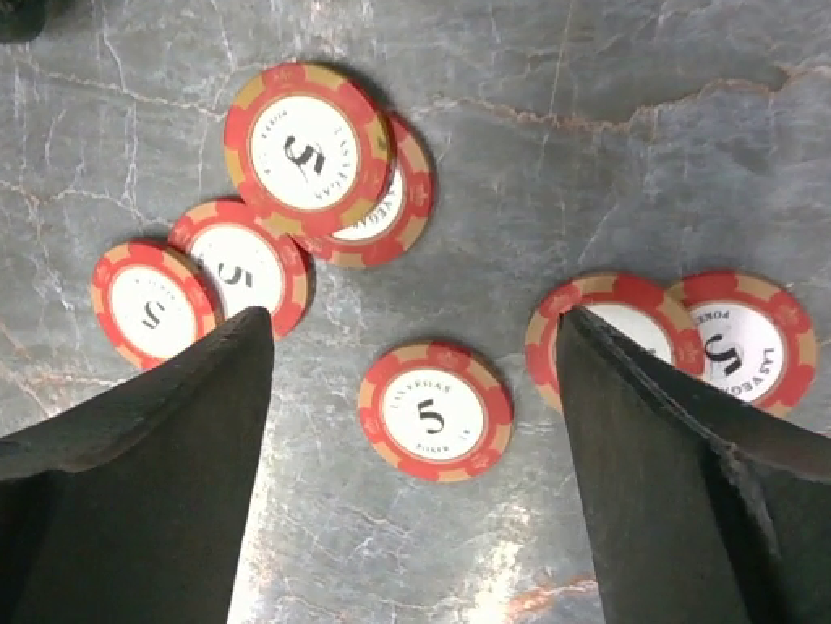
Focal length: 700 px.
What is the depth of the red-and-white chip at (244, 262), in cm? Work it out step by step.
True size ~ 3.9 cm
Edge pixels: (192, 210), (301, 319)
Size in pixels = sqrt((301 - 192)**2 + (319 - 210)**2) = 154 px
Depth = focal length * true size / size in pixels = 700 * 3.9 / 154 = 17.7 cm
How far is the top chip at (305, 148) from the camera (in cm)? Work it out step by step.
True size ~ 3.9 cm
Edge pixels: (252, 79), (360, 218)
Size in pixels = sqrt((360 - 252)**2 + (218 - 79)**2) = 176 px
Depth = focal length * true size / size in pixels = 700 * 3.9 / 176 = 15.5 cm
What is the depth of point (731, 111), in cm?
14.2
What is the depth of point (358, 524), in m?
0.198
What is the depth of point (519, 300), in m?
0.166
